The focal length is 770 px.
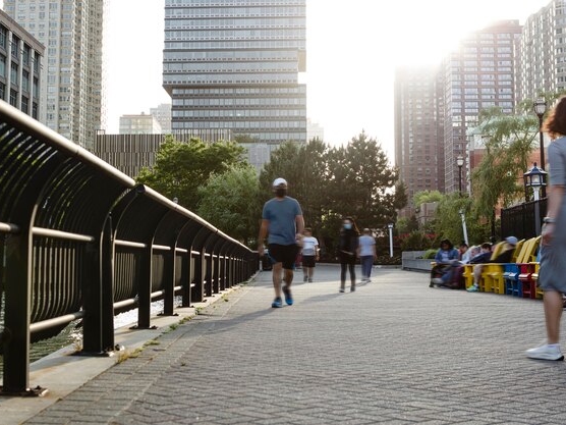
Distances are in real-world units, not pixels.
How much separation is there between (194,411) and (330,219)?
63.8 m

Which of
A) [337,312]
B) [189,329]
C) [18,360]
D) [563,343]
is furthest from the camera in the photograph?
[337,312]

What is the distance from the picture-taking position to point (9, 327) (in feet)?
13.0

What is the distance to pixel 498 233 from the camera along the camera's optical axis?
4888 cm

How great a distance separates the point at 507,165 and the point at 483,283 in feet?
81.6

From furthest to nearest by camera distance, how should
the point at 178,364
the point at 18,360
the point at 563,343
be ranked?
the point at 563,343, the point at 178,364, the point at 18,360

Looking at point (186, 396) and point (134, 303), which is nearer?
point (186, 396)

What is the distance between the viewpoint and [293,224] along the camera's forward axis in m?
11.6

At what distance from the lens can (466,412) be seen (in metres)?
3.82

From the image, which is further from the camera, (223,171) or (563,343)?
(223,171)

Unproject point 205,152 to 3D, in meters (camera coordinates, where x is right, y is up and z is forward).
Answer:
(-7.65, 5.90, 75.68)

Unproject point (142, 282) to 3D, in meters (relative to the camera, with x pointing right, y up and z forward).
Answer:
(-1.33, -0.66, 7.28)

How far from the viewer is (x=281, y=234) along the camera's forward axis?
11.6 metres

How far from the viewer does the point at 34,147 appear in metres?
3.78

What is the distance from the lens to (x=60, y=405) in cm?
386

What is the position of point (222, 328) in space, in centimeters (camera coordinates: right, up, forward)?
(-64, -123, 815)

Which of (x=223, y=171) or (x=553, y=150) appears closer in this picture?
(x=553, y=150)

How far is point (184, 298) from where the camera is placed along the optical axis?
419 inches

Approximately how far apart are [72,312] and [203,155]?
70559 mm

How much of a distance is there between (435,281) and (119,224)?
52.7 ft

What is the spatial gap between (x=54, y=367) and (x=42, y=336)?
0.39 meters

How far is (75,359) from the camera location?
5338mm

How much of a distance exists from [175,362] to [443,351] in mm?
2193
